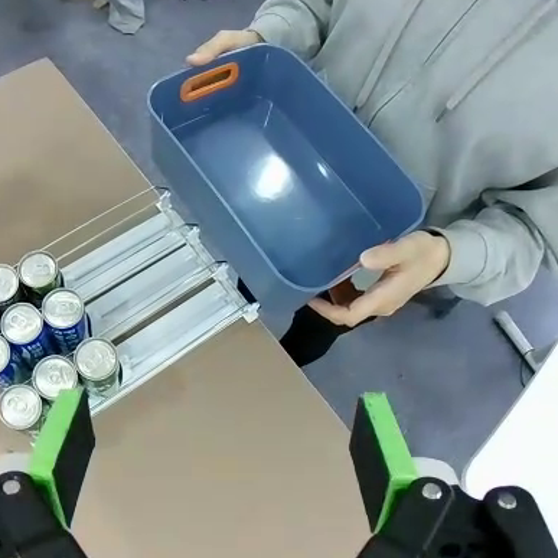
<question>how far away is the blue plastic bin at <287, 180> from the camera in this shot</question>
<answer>Approximately 61.0 centimeters</answer>
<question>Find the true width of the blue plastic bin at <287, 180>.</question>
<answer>Approximately 28.8 centimeters</answer>
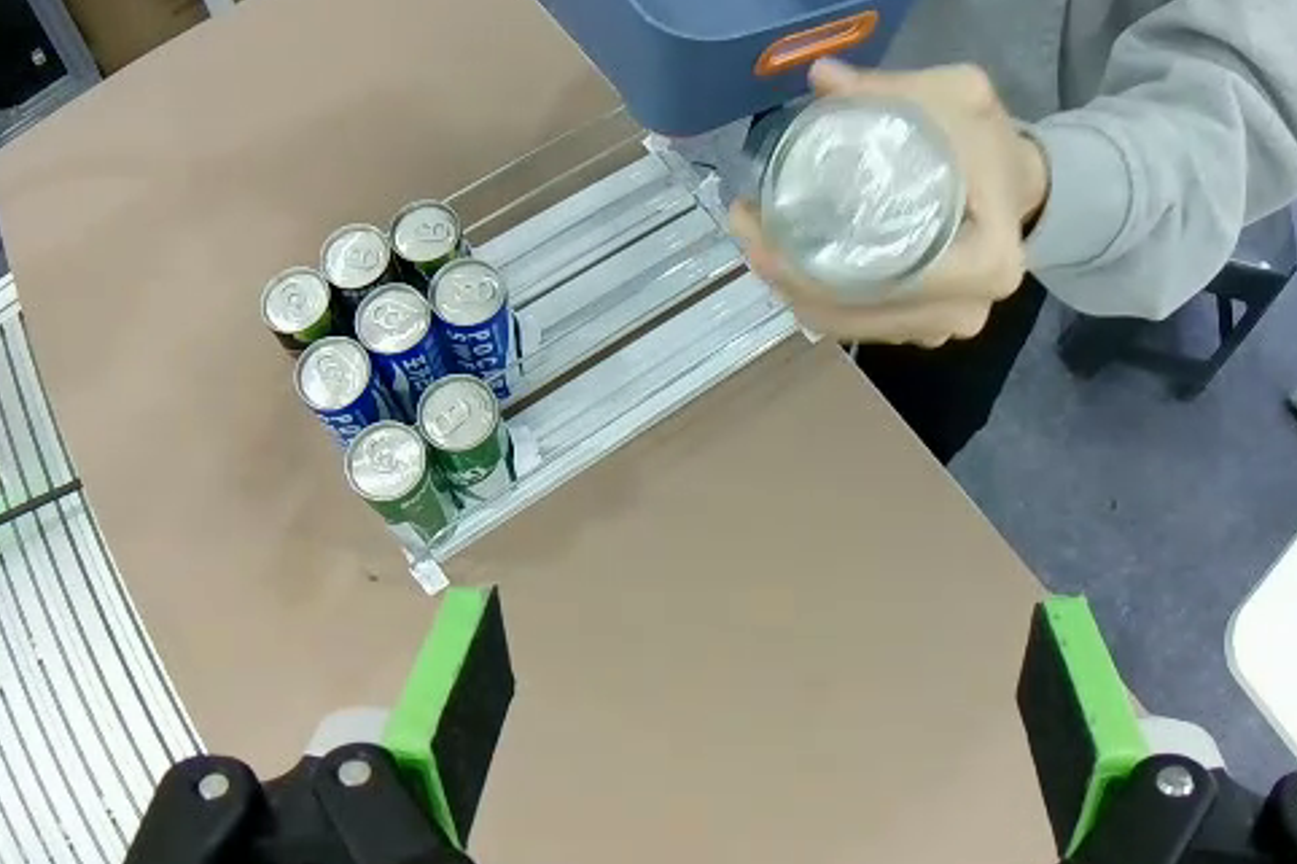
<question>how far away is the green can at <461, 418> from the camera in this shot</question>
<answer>Approximately 58.3 centimeters</answer>
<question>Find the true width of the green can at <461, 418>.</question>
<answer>Approximately 4.9 centimeters</answer>
